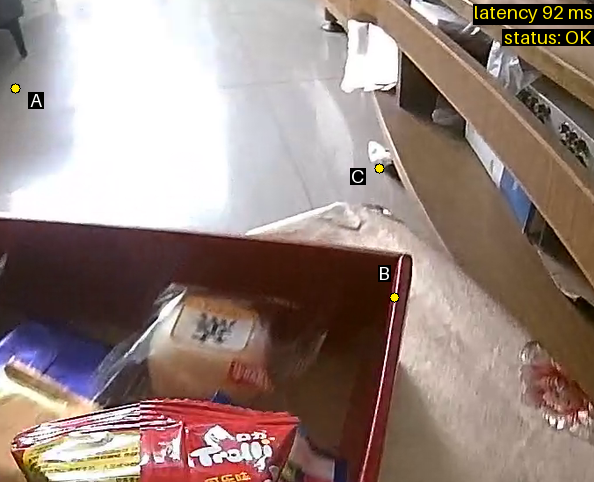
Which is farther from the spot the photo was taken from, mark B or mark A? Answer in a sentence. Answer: That's mark A.
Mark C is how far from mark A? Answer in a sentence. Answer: It comes to 91.7 cm.
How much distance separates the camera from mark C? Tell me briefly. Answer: 107.6 cm from the camera.
